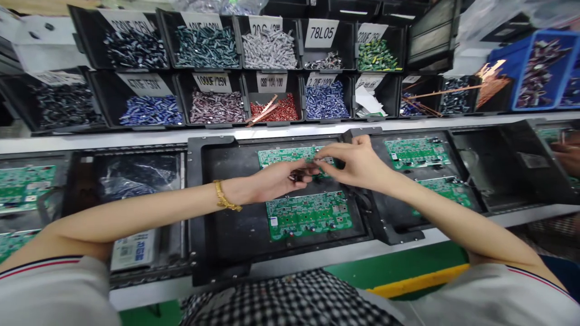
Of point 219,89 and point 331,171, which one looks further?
point 219,89

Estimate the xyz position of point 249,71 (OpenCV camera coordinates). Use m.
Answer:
(-0.076, -0.241, 0.280)

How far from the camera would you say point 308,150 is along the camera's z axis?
1.024 ft

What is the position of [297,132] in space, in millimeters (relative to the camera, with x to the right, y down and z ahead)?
(21, -94, 317)

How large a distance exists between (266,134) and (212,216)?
0.236m

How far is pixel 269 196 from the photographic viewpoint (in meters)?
0.194

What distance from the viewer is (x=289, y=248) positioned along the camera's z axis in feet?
0.838

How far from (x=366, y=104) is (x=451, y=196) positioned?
35.4cm

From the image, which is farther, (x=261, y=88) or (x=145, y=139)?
(x=261, y=88)

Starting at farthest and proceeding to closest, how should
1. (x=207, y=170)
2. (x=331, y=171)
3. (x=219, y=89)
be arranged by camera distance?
(x=219, y=89) → (x=207, y=170) → (x=331, y=171)

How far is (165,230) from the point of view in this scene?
344 mm

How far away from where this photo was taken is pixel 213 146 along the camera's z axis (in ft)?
0.949

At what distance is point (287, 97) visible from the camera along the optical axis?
1.133ft

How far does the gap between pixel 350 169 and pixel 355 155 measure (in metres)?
0.028

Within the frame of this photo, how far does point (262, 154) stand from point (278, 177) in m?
0.126

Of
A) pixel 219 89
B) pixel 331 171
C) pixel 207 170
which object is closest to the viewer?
pixel 331 171

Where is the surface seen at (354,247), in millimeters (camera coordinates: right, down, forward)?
(124, 208, 265)

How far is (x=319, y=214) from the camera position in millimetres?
282

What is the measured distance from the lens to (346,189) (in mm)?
301

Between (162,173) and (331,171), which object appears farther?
(162,173)

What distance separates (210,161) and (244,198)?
0.517 feet

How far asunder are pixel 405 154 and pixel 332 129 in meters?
0.196

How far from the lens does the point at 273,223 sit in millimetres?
269
